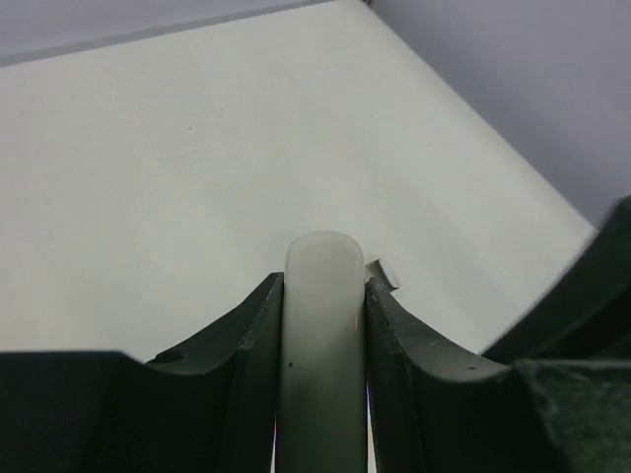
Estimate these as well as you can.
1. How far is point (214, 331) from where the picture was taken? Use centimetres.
The depth is 9.2 cm.
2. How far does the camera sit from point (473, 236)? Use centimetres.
I'd estimate 51.0 cm.
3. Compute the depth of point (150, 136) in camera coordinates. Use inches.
Roughly 17.4 in from the viewpoint.
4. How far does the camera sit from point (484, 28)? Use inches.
Somewhere near 25.1 in.
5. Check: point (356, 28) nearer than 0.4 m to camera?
no
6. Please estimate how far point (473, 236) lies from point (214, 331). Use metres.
They're about 0.477 m apart.
